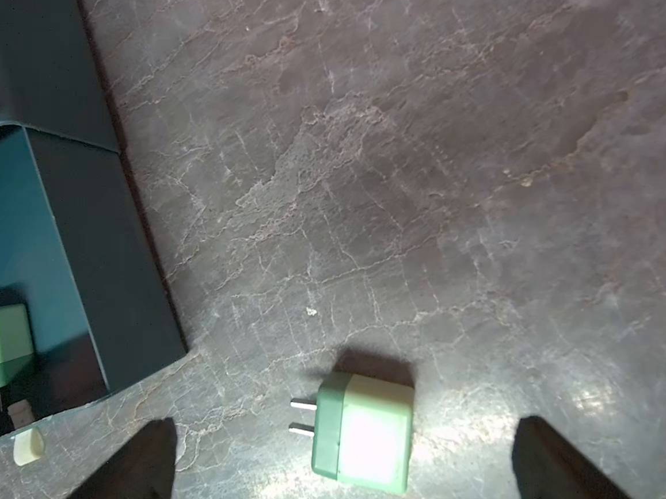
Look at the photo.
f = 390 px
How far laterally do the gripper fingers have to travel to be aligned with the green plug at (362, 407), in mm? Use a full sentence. To line the gripper up with the green plug at (362, 407), it needs to move 10 mm to the right.
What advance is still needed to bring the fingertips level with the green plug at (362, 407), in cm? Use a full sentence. Along the gripper's pointing direction, the green plug at (362, 407) lies ahead of the fingertips by 6.3 cm.
